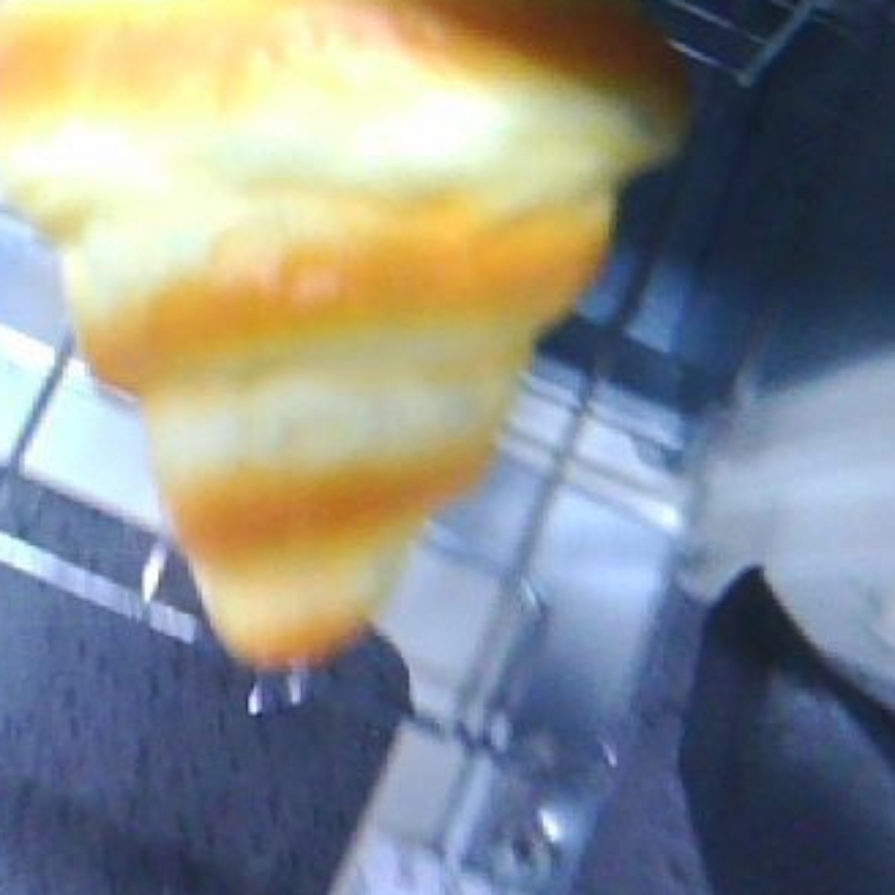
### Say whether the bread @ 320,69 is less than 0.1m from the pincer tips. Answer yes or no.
yes

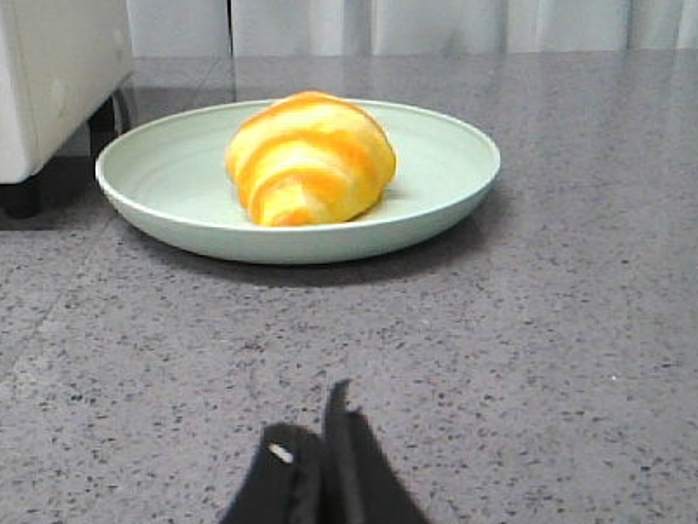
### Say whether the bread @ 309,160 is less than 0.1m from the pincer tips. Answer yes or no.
no

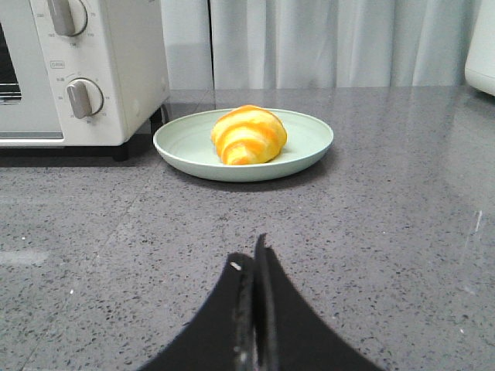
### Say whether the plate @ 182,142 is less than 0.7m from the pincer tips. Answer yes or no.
yes

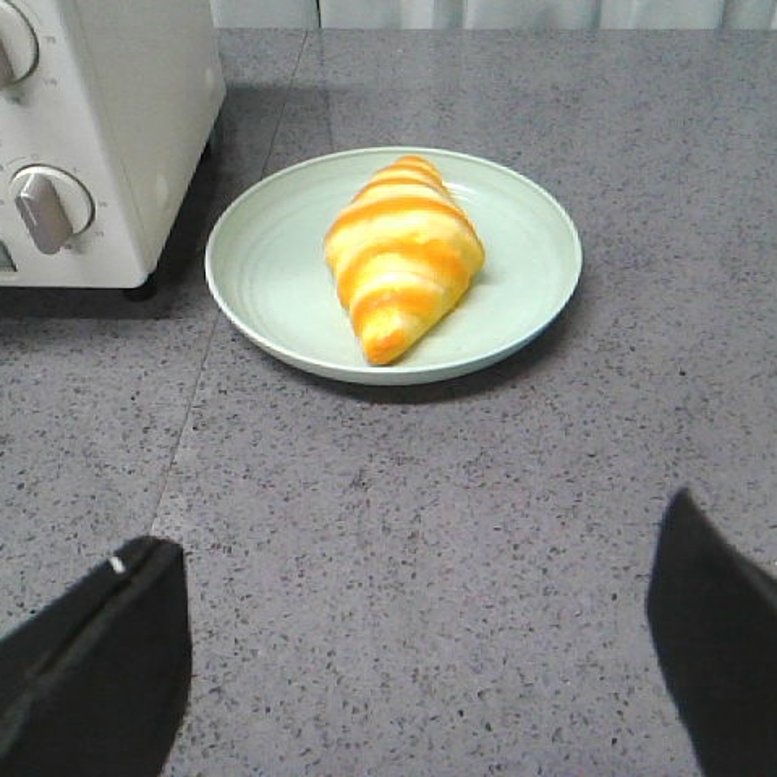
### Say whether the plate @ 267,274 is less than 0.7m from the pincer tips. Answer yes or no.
yes

